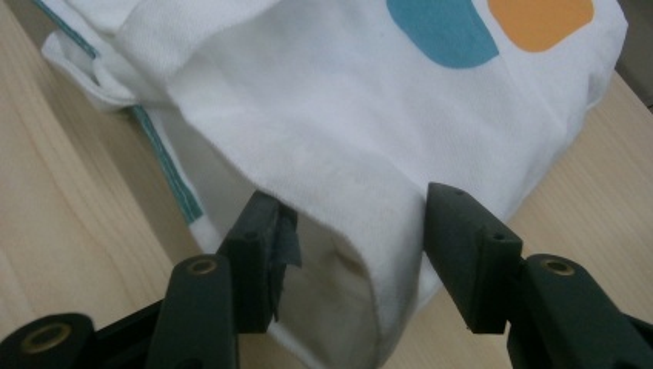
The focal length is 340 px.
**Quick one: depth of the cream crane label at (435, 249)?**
I can't see the cream crane label here.

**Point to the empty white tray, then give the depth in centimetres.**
I don't see any empty white tray in this image.

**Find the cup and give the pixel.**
I can't find the cup in this picture.

